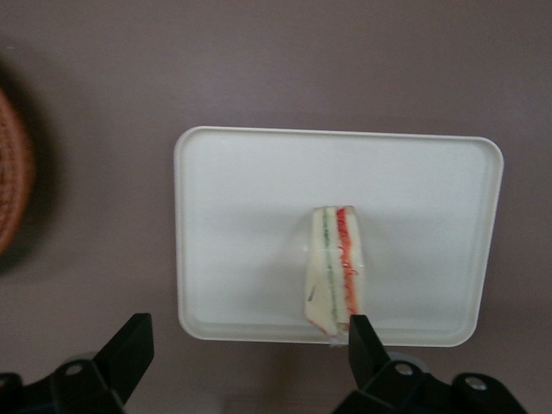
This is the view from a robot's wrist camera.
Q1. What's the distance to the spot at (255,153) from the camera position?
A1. ~39.0 centimeters

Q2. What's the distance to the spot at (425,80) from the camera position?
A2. ~37.4 centimeters

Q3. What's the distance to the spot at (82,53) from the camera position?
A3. ~37.1 centimeters

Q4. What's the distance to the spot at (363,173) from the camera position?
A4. ~39.5 centimeters

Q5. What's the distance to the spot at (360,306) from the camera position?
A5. ~35.3 centimeters

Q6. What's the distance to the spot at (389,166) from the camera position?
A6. ~39.3 centimeters

